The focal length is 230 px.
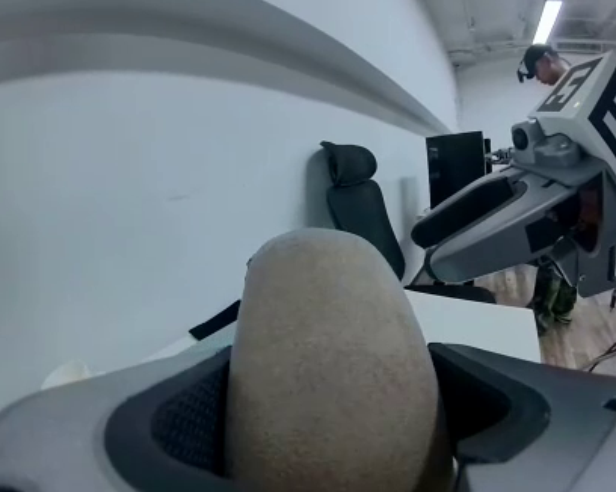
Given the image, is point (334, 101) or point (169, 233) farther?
point (334, 101)

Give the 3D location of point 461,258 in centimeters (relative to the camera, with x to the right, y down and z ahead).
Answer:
(8.6, 0.8, 11.2)

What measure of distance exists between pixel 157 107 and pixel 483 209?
624 mm

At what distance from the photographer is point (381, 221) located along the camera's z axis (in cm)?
98.7

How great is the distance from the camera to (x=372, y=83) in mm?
1018

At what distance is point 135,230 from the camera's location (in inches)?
16.88

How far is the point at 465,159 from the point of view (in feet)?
3.710

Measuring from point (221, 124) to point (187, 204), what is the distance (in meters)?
0.229

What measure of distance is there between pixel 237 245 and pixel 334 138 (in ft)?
2.039

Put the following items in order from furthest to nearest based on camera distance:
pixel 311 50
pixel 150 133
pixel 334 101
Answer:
1. pixel 334 101
2. pixel 311 50
3. pixel 150 133

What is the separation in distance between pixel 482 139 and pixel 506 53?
163.69 inches

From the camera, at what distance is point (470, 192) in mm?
160

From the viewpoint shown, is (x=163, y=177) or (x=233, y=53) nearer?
(x=163, y=177)

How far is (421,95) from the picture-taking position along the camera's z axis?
1403mm

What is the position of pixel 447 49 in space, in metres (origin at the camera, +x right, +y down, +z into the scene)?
(2.511, -3.698, 2.918)

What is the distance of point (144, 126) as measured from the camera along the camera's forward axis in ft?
1.350

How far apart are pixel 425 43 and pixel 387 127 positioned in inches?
55.17

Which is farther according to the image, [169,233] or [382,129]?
[382,129]

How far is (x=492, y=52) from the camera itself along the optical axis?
2545 millimetres

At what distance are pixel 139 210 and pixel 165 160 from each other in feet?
0.407

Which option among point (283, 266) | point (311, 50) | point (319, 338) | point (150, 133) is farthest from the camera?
point (311, 50)

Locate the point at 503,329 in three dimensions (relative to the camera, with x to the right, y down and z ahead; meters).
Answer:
(0.346, 0.158, 0.313)

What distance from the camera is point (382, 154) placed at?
4.203ft
